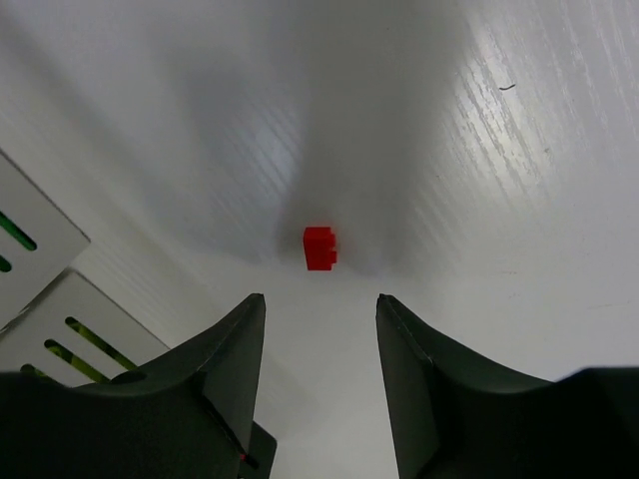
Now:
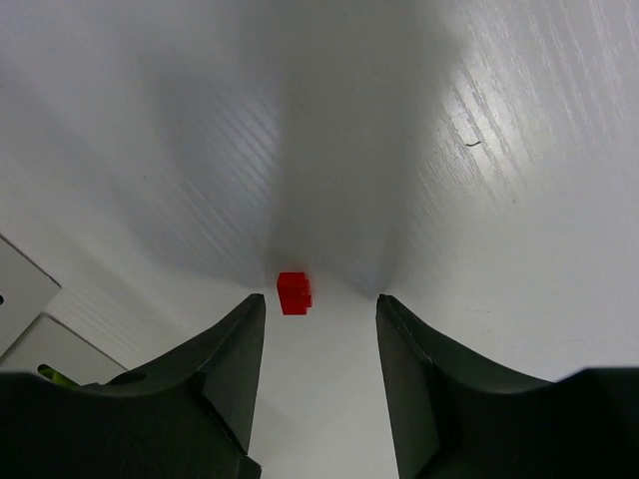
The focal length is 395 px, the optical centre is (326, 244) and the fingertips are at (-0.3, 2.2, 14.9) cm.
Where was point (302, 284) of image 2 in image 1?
[328, 237]
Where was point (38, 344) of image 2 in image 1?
[65, 298]
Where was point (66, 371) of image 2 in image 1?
[92, 326]
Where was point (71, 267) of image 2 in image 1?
[102, 223]
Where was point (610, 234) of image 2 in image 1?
out of view
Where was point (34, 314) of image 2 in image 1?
[61, 267]
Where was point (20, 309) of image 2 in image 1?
[49, 259]
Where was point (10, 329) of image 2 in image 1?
[41, 275]
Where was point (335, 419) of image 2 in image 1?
[352, 390]
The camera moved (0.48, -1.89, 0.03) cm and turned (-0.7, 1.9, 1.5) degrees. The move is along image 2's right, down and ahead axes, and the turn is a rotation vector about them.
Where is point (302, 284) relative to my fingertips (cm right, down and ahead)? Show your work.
Same point in image 1: (328, 237)
Lens distortion: small
With the camera's turn undone = (328, 237) rotated by (0.7, -1.9, -1.5) degrees = (315, 232)
Disparity in y = 232 - 284 = -52 px
Pixels from centre = 232 - 244 = -12 px
Depth = (focal length × move down - pixels from centre × move ahead) / disparity = (395 × (-1.89) - (-12) × 0.03) / (-52) = (-746.55 - (-0.36)) / (-52) = -746.19 / (-52) = 14.3 cm
Right of the camera = (x - centre x) × depth / focal length = (302 - 326) × 14.3 / 395 = -0.9 cm
Down from the camera = (y - centre y) × depth / focal length = (284 - 244) × 14.3 / 395 = 1.4 cm
Offset = (right, down, depth) - fingertips = (-0.9, 1.4, 14.3) - (-0.3, 2.2, 14.9) = (-0.6, -0.8, -0.6) cm
Is that point where the fingertips would close? yes
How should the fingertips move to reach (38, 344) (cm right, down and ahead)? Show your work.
Same point in image 1: (65, 298)
Lens distortion: small
With the camera's turn undone = (65, 298) rotated by (0.7, -1.9, -1.5) degrees = (48, 301)
Disparity in y = 301 - 344 = -43 px
Pixels from centre = 301 - 244 = 57 px
Depth = (focal length × move down - pixels from centre × move ahead) / disparity = (395 × (-1.89) - 57 × 0.03) / (-43) = (-746.55 - 1.71) / (-43) = -748.26 / (-43) = 17.4 cm
Right of the camera ≈ -12.9 cm
Down from the camera ≈ 4.5 cm
Offset = (right, down, depth) - fingertips = (-12.9, 4.5, 17.4) - (-0.3, 2.2, 14.9) = (-12.6, 2.3, 2.5) cm
Is that point where the fingertips would close? no
